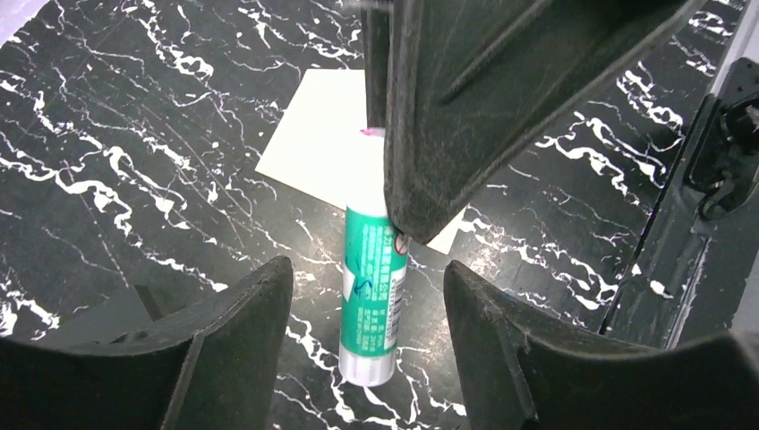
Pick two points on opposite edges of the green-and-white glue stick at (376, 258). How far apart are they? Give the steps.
Physical size ≈ 1.8 cm
Edges: (345, 256), (406, 260)
Size in the image = sqrt((406 - 345)^2 + (260 - 256)^2) = 61 px
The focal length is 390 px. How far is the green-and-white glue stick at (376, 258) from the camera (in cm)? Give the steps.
Distance from the camera = focal length * physical size / size in the image = 390 * 1.8 / 61 = 11.5 cm
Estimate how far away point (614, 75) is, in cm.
8.4
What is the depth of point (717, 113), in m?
0.46
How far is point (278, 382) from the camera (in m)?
0.36
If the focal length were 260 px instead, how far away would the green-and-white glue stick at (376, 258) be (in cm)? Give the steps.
Distance from the camera = focal length * physical size / size in the image = 260 * 1.8 / 61 = 7.7 cm
